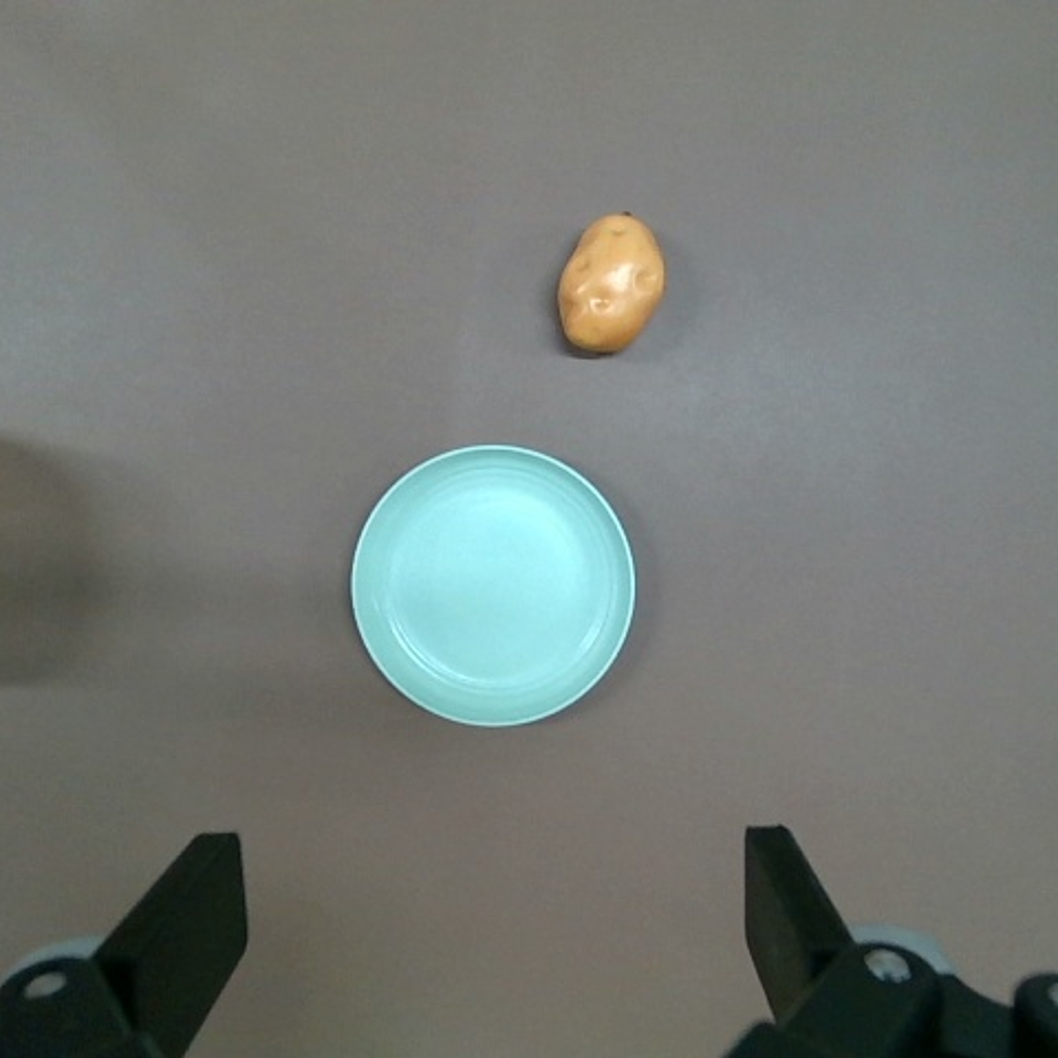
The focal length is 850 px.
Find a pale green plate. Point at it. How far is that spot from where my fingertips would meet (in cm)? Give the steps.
Where the fingertips would meet: pixel (503, 822), depth ≈ 15.5 cm
Pale green plate: pixel (494, 571), depth ≈ 60.8 cm
Forward = object depth - fingertip depth = 60.8 - 15.5 = 45.3 cm
Right of the fingertips ≈ -3.4 cm
Down from the fingertips ≈ -2.4 cm
Total distance = sqrt(forward^2 + right^2 + down^2) = sqrt(45.3^2 + (-3.4)^2 + (-2.4)^2) = 45.5 cm
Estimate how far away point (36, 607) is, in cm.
62.2
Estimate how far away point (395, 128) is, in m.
0.597
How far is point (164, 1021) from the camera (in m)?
0.111
